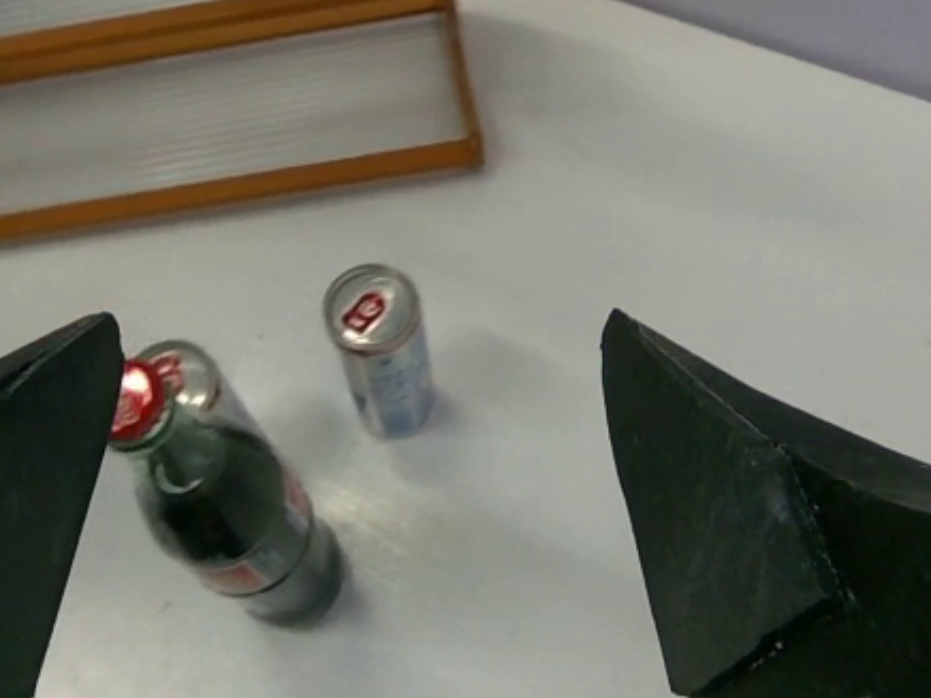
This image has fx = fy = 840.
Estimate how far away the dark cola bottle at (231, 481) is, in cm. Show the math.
Real size ≈ 5.7 cm
Endpoints: (169, 553), (265, 442)
Apparent size = √((265 - 169)² + (553 - 442)²) = 147 px
Depth = focal length × real size / apparent size = 840 × 5.7 / 147 = 32.6 cm
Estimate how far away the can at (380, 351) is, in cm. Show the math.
Real size ≈ 4.6 cm
Endpoints: (342, 364), (423, 337)
Apparent size = √((423 - 342)² + (364 - 337)²) = 85 px
Depth = focal length × real size / apparent size = 840 × 4.6 / 85 = 45.5 cm
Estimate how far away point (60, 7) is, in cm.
73.2
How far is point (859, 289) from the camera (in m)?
0.561
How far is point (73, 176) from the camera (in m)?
0.687
